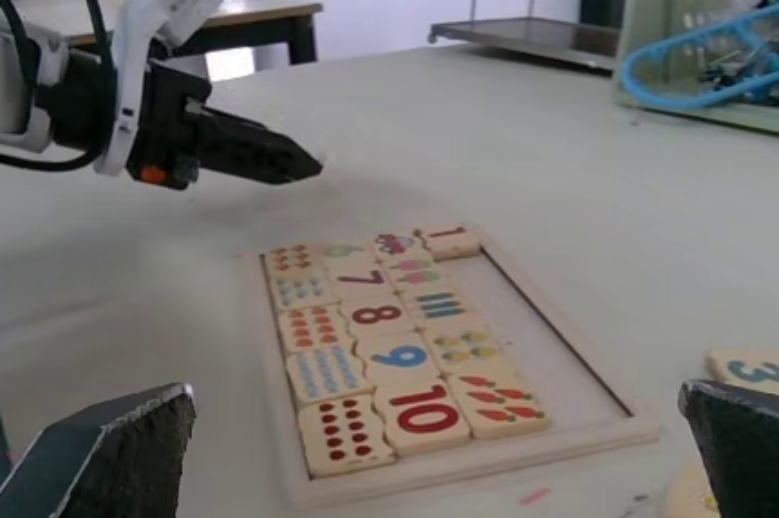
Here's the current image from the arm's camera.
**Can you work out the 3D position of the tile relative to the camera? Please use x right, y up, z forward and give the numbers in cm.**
(1.9, -2.0, 24.5)

